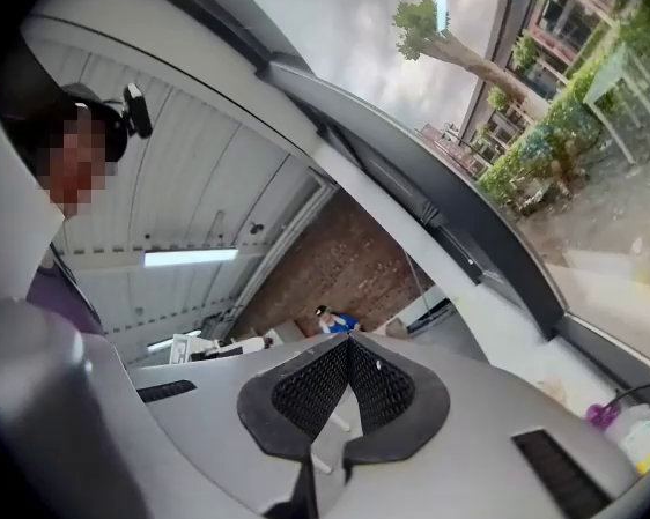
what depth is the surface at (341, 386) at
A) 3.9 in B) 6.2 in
A)
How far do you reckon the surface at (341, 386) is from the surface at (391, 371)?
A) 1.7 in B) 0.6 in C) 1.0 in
A)
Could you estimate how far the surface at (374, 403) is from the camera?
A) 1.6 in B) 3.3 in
B)
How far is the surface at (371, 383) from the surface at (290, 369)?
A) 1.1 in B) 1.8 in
B)
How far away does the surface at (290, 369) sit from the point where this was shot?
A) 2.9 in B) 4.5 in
A)
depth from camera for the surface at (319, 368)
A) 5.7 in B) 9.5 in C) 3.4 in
C)
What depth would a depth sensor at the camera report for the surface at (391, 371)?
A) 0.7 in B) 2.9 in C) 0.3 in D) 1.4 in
B)
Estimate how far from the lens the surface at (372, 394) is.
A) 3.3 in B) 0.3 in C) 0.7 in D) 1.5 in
A)
